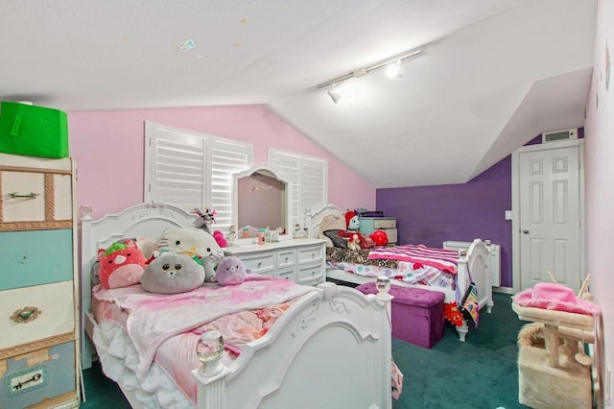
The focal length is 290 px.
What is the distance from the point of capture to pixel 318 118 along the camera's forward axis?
3.58m

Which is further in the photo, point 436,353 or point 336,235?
point 336,235

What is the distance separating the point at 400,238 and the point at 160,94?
14.1 ft

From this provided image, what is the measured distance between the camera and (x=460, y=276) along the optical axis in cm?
266

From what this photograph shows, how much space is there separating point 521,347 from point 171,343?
2.18 meters

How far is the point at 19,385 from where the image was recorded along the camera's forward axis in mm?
1532

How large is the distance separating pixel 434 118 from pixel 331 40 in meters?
1.94

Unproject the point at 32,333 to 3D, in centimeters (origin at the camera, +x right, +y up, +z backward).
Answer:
(-148, -69, -157)

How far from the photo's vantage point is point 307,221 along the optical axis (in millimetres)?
4027

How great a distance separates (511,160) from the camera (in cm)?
409

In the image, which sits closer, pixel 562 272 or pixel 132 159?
pixel 132 159

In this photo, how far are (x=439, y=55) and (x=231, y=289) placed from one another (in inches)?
93.1

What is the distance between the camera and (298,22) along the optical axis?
1.32 meters

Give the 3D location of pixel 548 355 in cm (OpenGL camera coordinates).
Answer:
(149, -93, -180)

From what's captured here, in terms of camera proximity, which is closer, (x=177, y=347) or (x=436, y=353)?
(x=177, y=347)

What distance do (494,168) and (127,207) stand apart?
182 inches

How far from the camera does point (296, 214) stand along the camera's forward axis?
3957mm

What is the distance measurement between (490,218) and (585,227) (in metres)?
1.02

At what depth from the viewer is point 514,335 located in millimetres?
2711

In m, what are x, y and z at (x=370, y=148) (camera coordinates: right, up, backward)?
(0.88, 0.78, -4.03)

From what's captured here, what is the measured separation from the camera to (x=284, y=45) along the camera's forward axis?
1.56 meters

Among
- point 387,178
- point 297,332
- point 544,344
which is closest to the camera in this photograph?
point 297,332

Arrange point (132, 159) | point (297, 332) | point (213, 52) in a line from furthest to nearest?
point (132, 159), point (213, 52), point (297, 332)
